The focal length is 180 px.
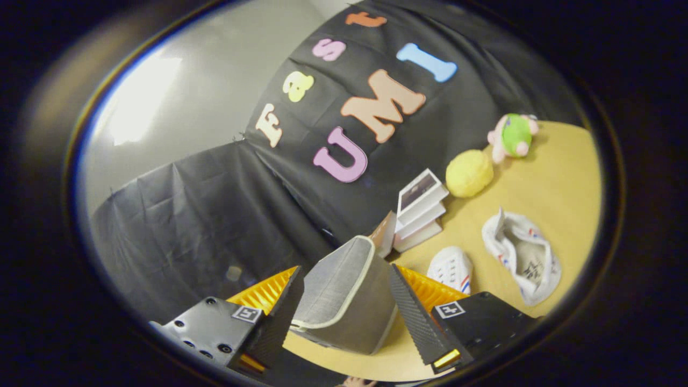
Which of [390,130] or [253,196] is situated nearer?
[390,130]

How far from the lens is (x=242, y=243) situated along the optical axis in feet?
2.953

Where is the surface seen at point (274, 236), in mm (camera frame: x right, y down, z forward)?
(-488, 274, 1068)

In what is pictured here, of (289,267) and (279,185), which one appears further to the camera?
(279,185)

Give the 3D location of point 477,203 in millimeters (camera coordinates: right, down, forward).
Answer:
(370, 12, 411)

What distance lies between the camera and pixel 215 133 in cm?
130.8

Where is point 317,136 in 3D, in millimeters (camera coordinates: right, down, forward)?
(-209, -491, 1103)

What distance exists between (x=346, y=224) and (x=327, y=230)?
0.156m

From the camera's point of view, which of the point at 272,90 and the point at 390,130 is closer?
the point at 390,130

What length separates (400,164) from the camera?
944mm

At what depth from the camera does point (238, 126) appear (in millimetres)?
1408

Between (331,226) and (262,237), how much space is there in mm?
512

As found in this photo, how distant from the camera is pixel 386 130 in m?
0.886

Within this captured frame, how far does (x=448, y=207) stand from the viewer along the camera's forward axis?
1.779 feet

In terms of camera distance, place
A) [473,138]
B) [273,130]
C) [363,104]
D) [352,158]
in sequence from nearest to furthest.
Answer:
[473,138] < [363,104] < [352,158] < [273,130]

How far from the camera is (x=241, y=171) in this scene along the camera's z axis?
48.29 inches

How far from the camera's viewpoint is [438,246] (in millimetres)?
409

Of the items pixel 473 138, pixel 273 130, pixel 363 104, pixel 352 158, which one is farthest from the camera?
pixel 273 130

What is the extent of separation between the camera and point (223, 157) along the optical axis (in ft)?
3.853

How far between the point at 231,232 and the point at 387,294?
989 mm

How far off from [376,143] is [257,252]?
102.2 cm

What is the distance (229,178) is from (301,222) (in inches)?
26.99

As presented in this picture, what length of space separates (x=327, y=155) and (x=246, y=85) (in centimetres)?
120.8
